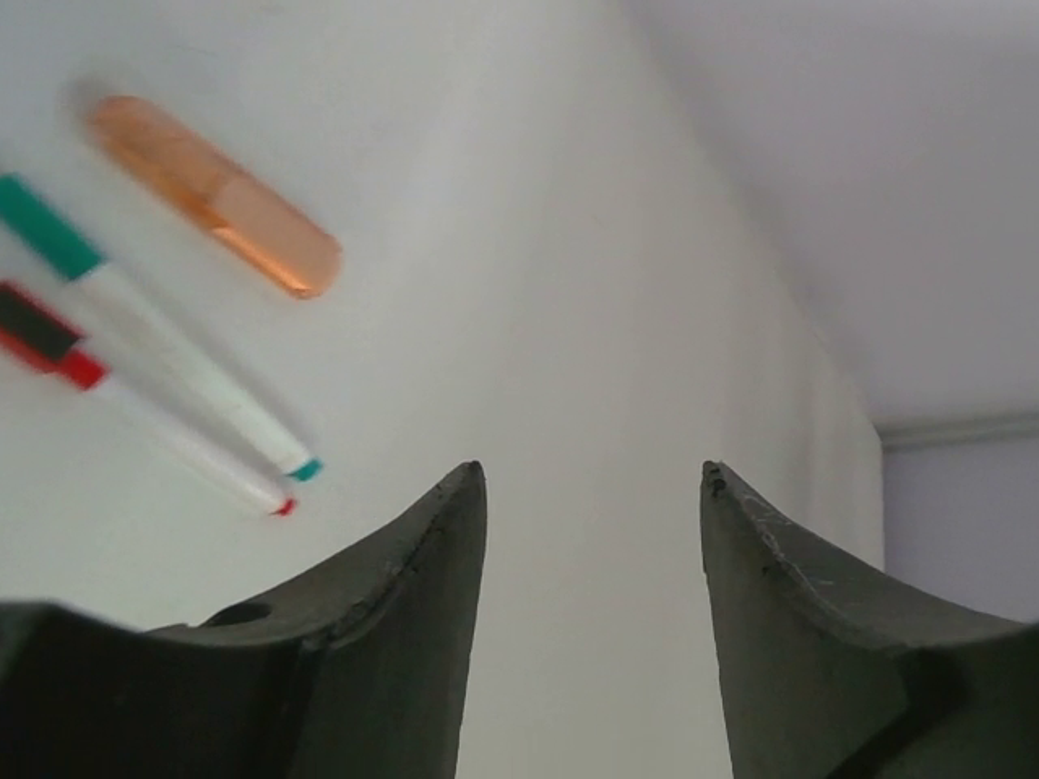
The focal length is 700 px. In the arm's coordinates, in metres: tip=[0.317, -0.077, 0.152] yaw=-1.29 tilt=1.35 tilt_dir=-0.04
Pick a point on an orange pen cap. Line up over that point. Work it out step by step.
Orange pen cap: at (169, 158)
Where the gripper would land: (237, 524)
Error right in the picture ≈ -0.045 m
Error up in the picture ≈ 0.110 m
Picture right, in the arm's axes = (cos(yaw), sin(yaw)) = (cos(-1.29), sin(-1.29)) = (0.277, -0.961)
Picture up, in the arm's axes = (-sin(yaw), cos(yaw)) = (0.961, 0.277)
Move = error right × picture right + error up × picture up = -0.045 × (0.277, -0.961) + 0.110 × (0.961, 0.277) = (0.093, 0.074) m
New position = tip + move = (0.317, -0.077) + (0.093, 0.074) = (0.410, -0.003) m
Distance to move = √(0.093² + 0.074²) = 0.119 m
Lined up already (within 0.02 m)? 0.119 ≥ 0.02, so no
